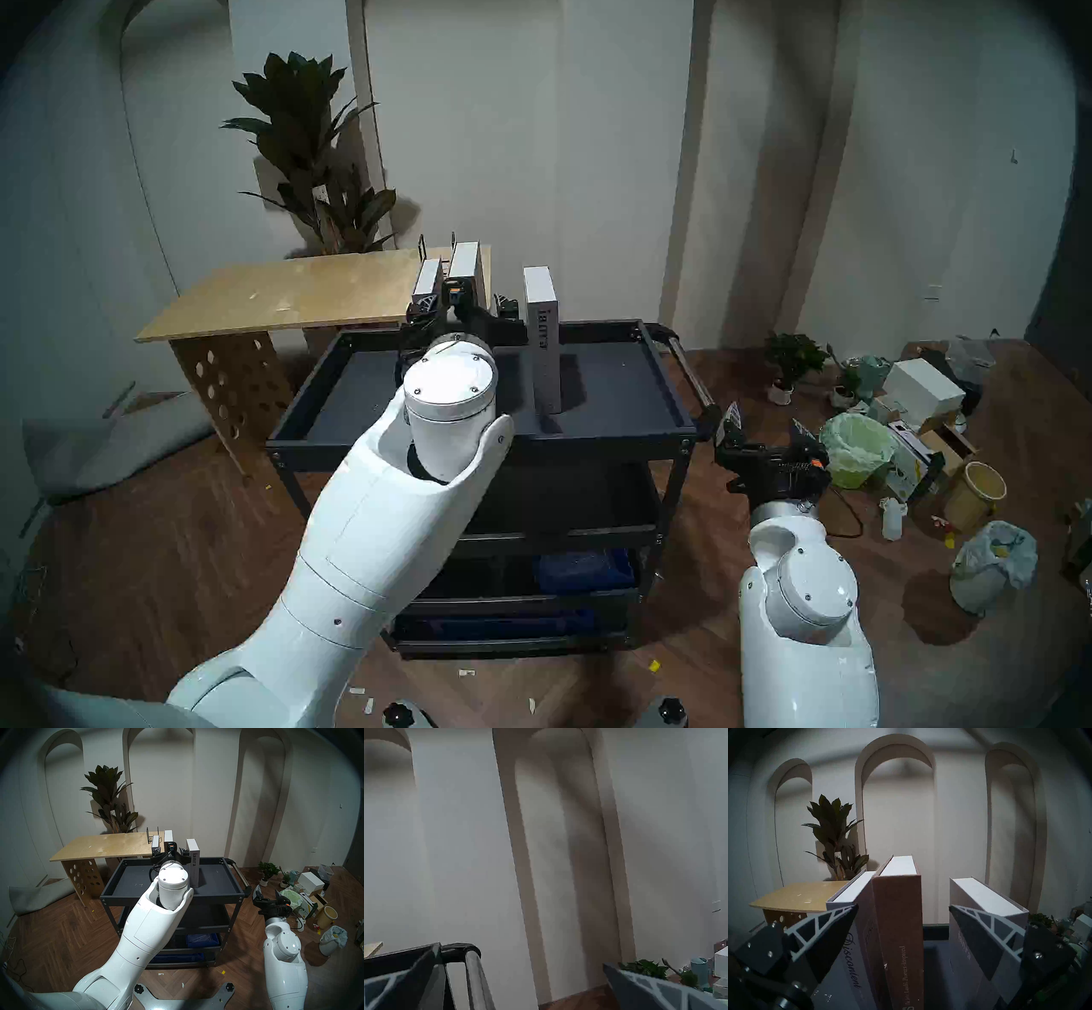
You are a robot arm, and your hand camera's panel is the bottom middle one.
(1) Out of point (706, 927) and the chrome handle bar near (477, 987), which one is the farther away?
Solution: point (706, 927)
(2) Hey, which is nearer the camera, point (560, 764) or point (458, 810)?
Solution: point (458, 810)
(3) Roughly how much farther back than point (366, 900) is point (504, 779), in m?
Solution: 0.36
